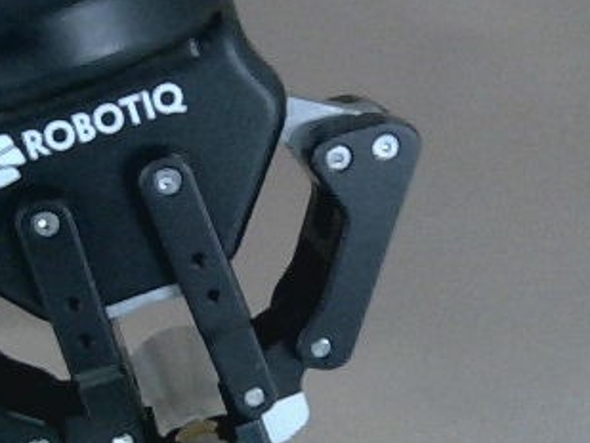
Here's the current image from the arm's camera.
### distance from camera to the spot at pixel 226,144? Tell me briefly.
About 6.9 inches.

### If I drew a straight line from the spot at pixel 226,144 to the spot at pixel 300,275, how long would it be? Tell me briefly.
That's roughly 1.8 inches.

### Under 4.2 inches from the camera, the spot at pixel 304,344? (Y/N)
N

### In terms of distance to the camera, which is greater: the spot at pixel 237,84 or the spot at pixel 300,275? Tell me briefly.
The spot at pixel 300,275 is more distant.

### What's the range from the camera to the spot at pixel 79,67? Tell me briefly.
It's roughly 5.5 inches from the lens.

### If I'm looking through this camera, how far away is the spot at pixel 569,327? Tell me briefly.
Roughly 15.5 inches.

### Camera-to-spot at pixel 338,285 range? Tell me briefly.
The spot at pixel 338,285 sits about 7.6 inches away.

